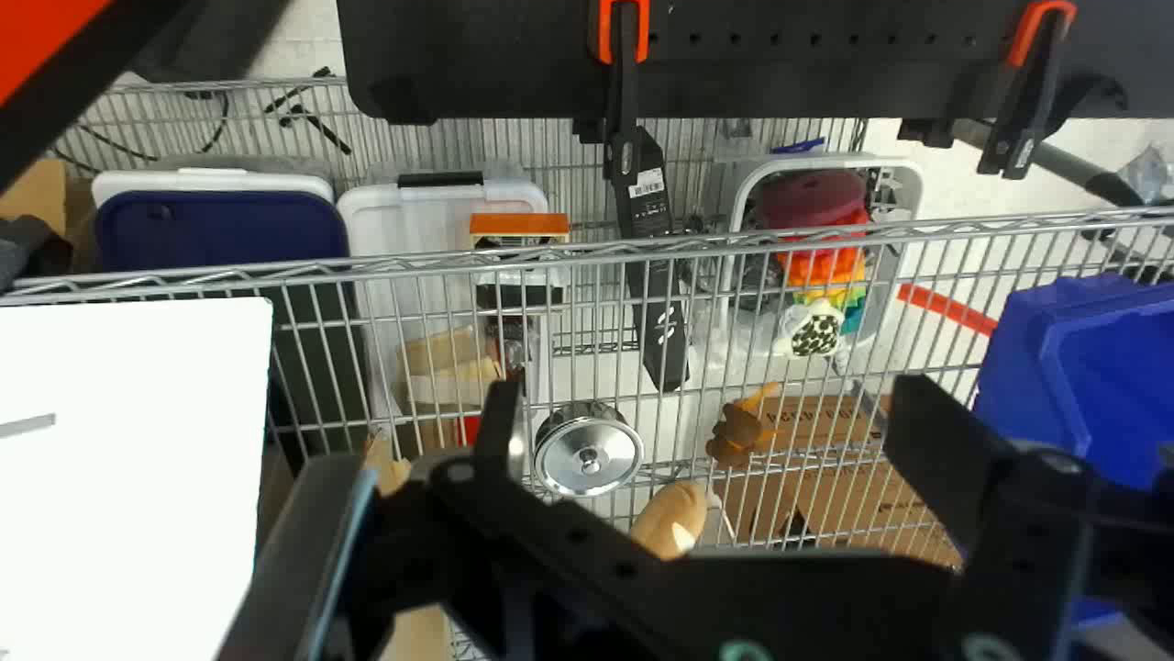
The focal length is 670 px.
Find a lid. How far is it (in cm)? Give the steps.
Position in the image: (589, 455)
Endpoints: (536, 456), (642, 456)
Size in the image = 642 − 536 = 106 px
Real size ≈ 9.9 cm
Distance = focal length × real size ÷ size in the image = 670 × 9.9 ÷ 106 = 62.6 cm
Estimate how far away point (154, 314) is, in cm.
49.4
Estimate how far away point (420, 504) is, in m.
0.112
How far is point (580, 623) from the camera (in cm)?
8.2
